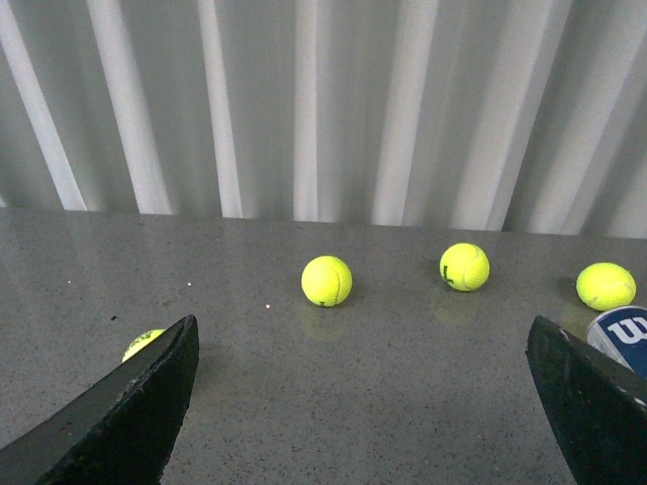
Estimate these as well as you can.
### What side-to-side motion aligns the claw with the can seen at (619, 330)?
28.9 cm to the right or so.

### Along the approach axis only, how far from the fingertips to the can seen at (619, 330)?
About 22.8 cm along the axis.

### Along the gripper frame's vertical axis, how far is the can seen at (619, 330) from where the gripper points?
Move the gripper 20.3 cm down.

